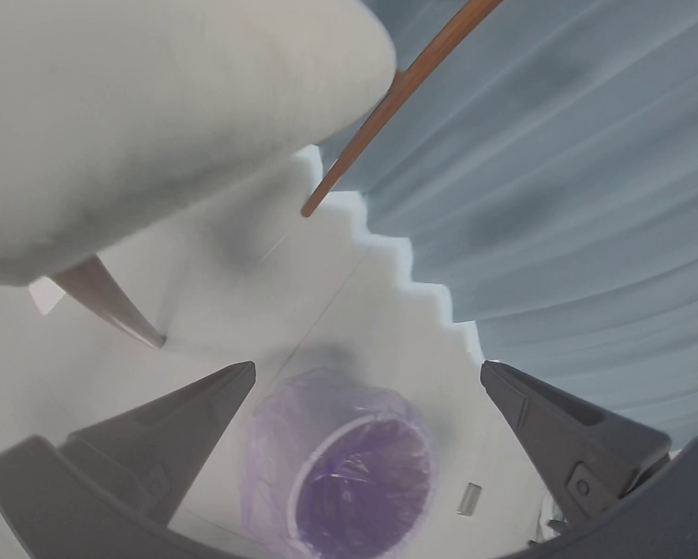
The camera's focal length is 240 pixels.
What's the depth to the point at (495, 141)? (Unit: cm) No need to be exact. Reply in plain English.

It's roughly 32 cm from the lens.

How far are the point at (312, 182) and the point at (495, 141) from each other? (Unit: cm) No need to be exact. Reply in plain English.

roughly 45 cm

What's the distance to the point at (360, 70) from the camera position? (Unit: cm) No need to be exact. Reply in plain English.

Roughly 11 cm.

